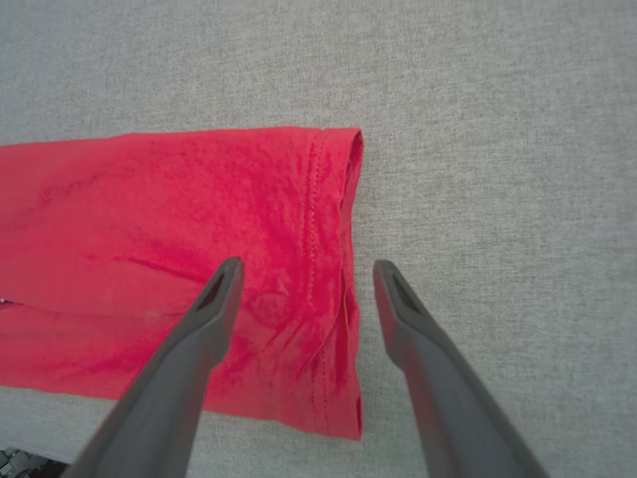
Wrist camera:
If I'm looking through this camera, how far away is the spot at (534, 352)? [m]
Answer: Roughly 0.135 metres
How far does the camera sit from the spot at (107, 243)? [m]
Answer: Roughly 0.168 metres
Is the spot at (572, 275) set back farther from the camera than the spot at (54, 294)?
Answer: No
Can you see whether the spot at (233, 83) or the spot at (405, 271) is farther from the camera?
Answer: The spot at (233, 83)
Depth of the spot at (183, 77) from the viewer? [m]
Answer: Roughly 0.179 metres
Quick check: how far is the spot at (183, 77) from the spot at (233, 83)? [m]
Answer: Roughly 0.032 metres
What's the spatial distance between the spot at (107, 243) and the spot at (572, 275)? [m]
Answer: Roughly 0.219 metres
